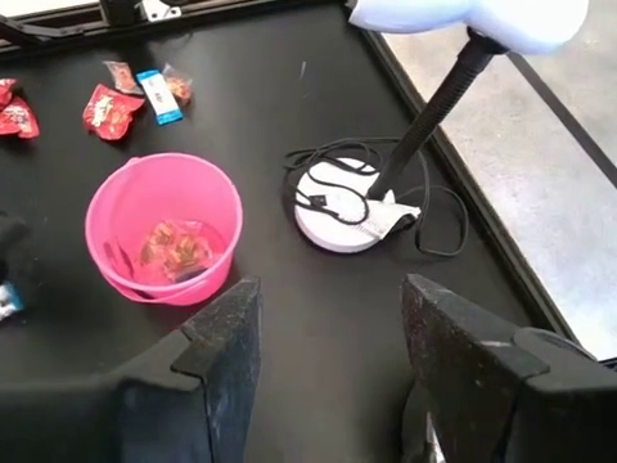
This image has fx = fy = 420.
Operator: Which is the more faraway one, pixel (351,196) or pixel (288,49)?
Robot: Pixel (288,49)
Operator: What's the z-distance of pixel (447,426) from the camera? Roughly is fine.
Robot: About 83 mm
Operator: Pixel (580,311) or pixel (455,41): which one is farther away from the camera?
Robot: Pixel (455,41)
